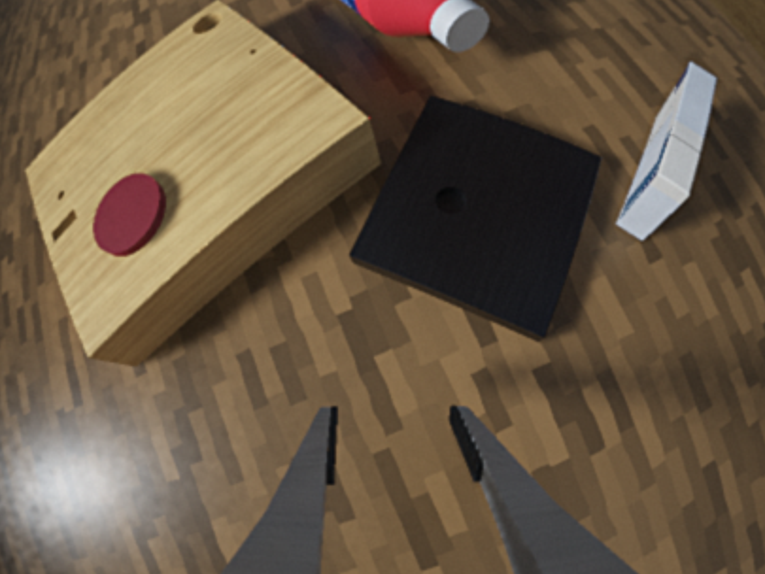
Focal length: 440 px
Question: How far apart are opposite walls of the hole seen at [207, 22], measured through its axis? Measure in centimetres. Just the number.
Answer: 2.1

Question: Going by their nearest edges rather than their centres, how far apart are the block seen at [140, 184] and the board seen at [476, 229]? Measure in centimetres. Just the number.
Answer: 1.1

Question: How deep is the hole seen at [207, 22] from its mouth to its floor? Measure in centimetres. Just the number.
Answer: 1.0

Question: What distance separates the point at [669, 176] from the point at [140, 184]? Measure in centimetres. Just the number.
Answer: 24.2

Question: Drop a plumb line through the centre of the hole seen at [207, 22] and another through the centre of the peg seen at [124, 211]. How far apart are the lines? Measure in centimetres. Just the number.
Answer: 14.0

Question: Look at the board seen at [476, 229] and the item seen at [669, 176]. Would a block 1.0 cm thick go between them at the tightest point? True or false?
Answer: True.

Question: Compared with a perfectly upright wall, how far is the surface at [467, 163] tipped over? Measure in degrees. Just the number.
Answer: 90

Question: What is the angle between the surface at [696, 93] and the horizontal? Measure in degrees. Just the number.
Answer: 1

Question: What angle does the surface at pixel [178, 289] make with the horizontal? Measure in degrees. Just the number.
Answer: 90

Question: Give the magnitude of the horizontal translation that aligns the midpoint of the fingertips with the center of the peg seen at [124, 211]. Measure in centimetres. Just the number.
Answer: 16.1

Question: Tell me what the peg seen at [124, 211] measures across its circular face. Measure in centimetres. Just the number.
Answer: 4.4

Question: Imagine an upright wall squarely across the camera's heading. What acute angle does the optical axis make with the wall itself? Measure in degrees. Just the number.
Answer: 18

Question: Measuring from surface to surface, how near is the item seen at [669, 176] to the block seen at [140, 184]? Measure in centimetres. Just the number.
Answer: 12.7

